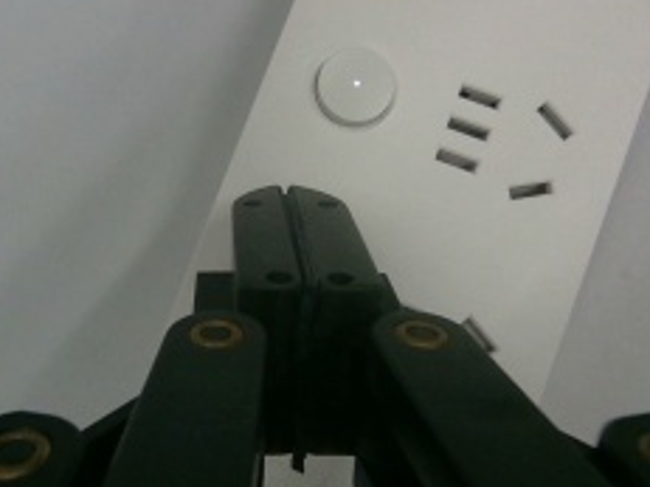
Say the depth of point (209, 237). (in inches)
About 4.0 in from the camera.

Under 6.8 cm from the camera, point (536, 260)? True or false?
false

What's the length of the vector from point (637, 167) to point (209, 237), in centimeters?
About 10.6 cm apart.

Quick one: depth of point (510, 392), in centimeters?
Approximately 6.8 cm.

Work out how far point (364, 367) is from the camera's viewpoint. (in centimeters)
8.3 cm, roughly.

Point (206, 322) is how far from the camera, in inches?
I'd say 3.0 in.

